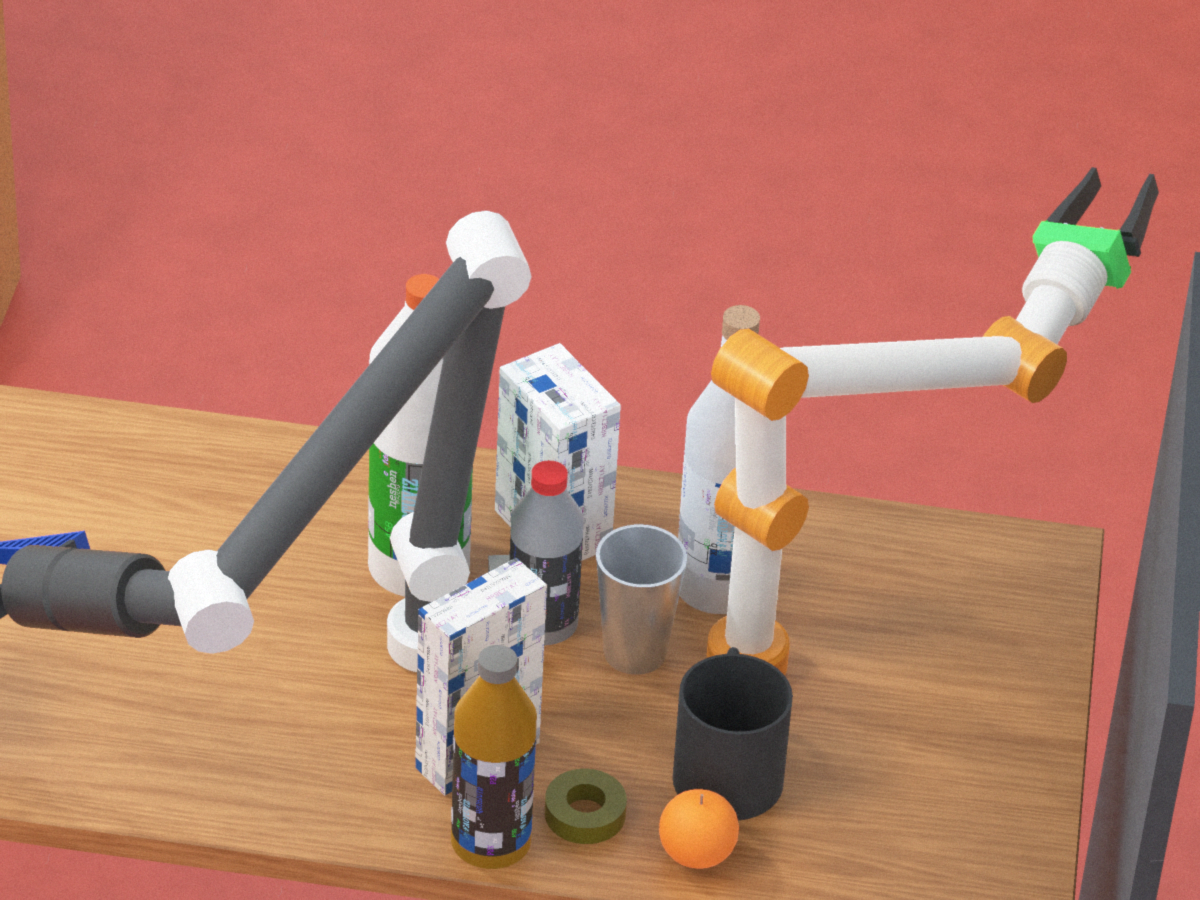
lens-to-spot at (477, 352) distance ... 11 feet
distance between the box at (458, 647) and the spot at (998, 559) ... 2 feet
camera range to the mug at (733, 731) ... 11 feet
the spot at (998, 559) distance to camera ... 12 feet
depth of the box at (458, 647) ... 11 feet
